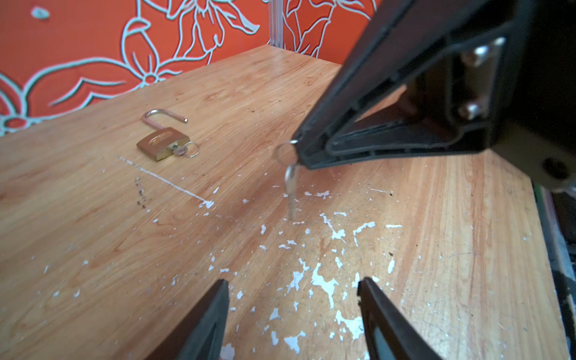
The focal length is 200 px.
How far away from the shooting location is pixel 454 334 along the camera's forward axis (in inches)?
6.64

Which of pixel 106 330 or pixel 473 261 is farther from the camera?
pixel 473 261

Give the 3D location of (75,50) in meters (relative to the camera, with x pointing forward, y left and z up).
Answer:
(0.371, 0.401, 0.210)

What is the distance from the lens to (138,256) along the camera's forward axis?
0.668ft

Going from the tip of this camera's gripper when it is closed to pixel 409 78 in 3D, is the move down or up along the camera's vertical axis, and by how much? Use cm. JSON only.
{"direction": "up", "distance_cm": 8.0}

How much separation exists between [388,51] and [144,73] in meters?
0.582

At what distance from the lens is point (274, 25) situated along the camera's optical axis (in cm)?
72.6

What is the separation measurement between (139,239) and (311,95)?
39.5 centimetres

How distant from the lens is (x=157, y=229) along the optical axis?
0.224 meters

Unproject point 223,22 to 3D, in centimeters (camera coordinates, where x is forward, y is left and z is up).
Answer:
(57.9, 20.0, 40.4)

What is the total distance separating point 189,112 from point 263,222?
0.925 ft

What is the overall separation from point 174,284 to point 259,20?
29.93 inches

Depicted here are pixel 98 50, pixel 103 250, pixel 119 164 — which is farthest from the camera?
pixel 98 50

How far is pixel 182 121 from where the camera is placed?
1.203 ft

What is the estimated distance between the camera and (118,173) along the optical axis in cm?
27.8

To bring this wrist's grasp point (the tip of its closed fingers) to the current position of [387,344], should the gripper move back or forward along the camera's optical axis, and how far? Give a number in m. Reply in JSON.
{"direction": "back", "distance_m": 0.024}

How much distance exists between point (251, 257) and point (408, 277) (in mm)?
157

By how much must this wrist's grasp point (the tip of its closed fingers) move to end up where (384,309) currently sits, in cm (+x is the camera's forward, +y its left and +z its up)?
(-2.0, -3.4, 0.4)

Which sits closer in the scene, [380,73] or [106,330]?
[380,73]

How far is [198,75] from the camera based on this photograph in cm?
51.0

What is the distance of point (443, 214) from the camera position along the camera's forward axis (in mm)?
250

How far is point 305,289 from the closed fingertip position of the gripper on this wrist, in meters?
0.108

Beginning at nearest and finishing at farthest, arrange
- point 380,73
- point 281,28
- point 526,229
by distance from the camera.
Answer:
point 380,73 → point 526,229 → point 281,28

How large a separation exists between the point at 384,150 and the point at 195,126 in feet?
1.144

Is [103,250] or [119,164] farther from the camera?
[119,164]

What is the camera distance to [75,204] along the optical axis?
24.1 centimetres

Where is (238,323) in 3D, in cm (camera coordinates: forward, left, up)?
(16.9, 4.6, -11.8)
